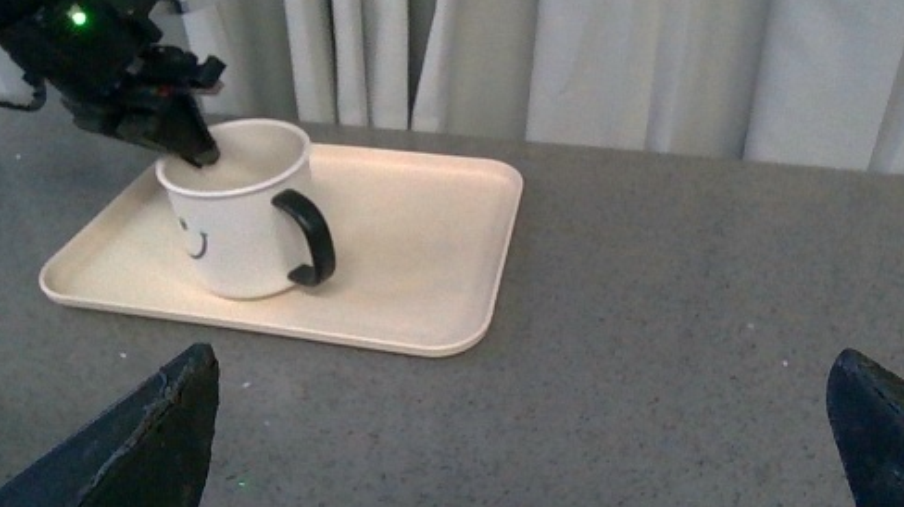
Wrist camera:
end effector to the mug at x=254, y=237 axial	295mm
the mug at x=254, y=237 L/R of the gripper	left
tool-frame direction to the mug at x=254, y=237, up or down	down
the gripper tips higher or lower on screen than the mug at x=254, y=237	lower
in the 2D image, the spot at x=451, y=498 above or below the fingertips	below
